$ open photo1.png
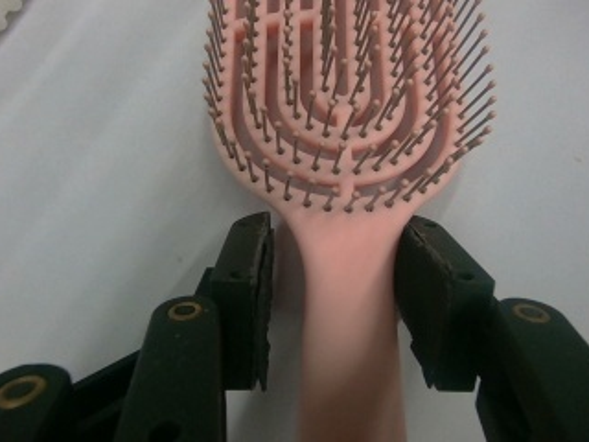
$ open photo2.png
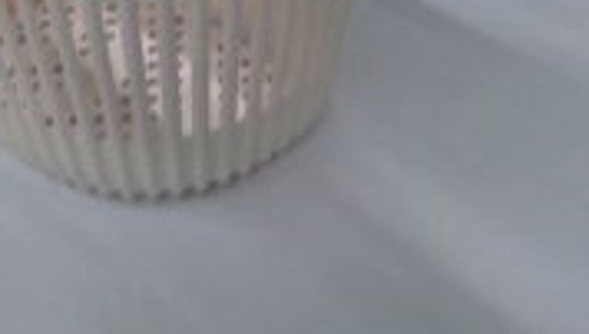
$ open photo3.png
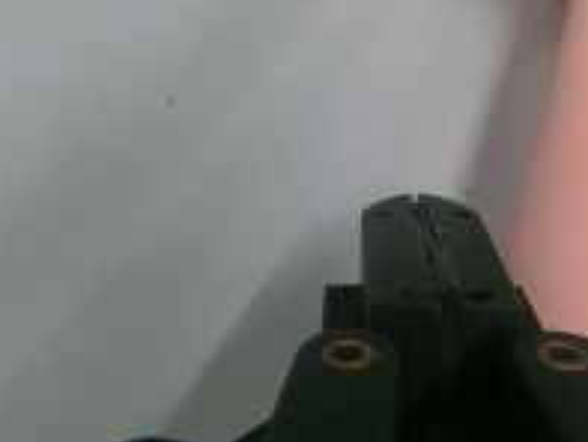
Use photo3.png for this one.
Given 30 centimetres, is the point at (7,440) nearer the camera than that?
Yes

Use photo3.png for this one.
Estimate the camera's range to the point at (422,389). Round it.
Approx. 8 centimetres

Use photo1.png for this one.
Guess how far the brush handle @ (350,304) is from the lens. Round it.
Approx. 8 centimetres

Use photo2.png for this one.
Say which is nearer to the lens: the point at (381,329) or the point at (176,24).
The point at (176,24)

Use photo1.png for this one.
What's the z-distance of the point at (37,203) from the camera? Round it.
Approx. 12 centimetres

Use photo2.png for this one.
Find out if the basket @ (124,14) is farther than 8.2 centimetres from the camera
Yes

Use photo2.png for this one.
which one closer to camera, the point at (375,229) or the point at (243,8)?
The point at (243,8)

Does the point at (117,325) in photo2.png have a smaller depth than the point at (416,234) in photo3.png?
No

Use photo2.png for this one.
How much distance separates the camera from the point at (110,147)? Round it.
Approx. 20 centimetres

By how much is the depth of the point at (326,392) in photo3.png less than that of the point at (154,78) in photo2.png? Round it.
12 centimetres

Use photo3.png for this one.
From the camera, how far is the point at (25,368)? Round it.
Approx. 12 centimetres

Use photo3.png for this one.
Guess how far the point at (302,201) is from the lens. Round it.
Approx. 13 centimetres

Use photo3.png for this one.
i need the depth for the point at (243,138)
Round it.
Approx. 14 centimetres

